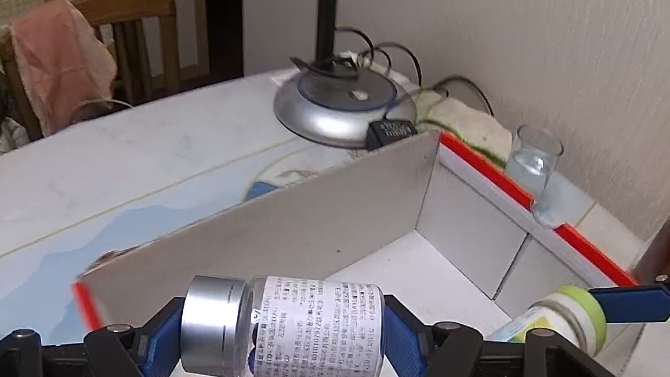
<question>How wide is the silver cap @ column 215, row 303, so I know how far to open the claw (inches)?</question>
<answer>Just about 0.8 inches.</answer>
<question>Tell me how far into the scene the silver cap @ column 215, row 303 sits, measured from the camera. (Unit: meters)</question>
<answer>Around 0.129 meters.</answer>
